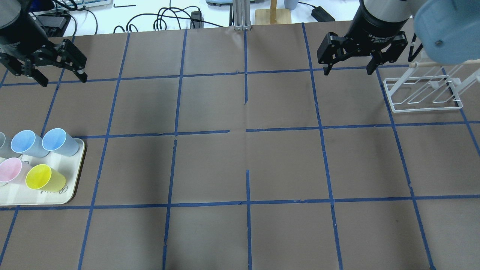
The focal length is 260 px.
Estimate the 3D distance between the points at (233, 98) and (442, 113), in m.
0.702
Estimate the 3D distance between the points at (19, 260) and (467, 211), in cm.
128.4
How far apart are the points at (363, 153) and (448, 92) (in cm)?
38.9
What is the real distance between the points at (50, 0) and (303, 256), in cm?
83.1
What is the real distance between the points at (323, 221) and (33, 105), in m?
1.100
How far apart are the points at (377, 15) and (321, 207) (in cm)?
54.9
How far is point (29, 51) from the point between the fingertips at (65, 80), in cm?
12.5
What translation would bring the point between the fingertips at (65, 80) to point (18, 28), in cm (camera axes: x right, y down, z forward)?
2.3, -5.8, -15.2
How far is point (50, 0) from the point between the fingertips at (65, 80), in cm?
16.5
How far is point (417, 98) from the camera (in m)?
0.884
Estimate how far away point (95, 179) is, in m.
0.841
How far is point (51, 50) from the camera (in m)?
0.506
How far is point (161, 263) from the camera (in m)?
0.729
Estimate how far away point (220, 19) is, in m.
1.213
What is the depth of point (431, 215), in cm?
74.3
